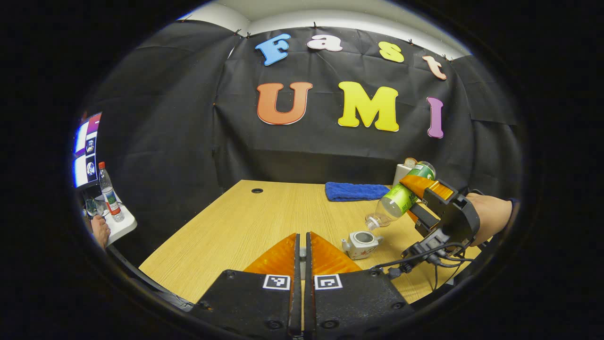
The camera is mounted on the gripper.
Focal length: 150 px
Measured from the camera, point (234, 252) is 26.4 centimetres away.
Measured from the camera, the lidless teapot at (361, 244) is 25.6 centimetres away.
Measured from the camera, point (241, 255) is 26.0 centimetres away.
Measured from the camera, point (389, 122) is 67.8 centimetres away.
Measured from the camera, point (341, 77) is 66.0 centimetres away.
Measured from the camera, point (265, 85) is 71.4 centimetres away.
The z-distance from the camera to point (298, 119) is 74.2 centimetres.
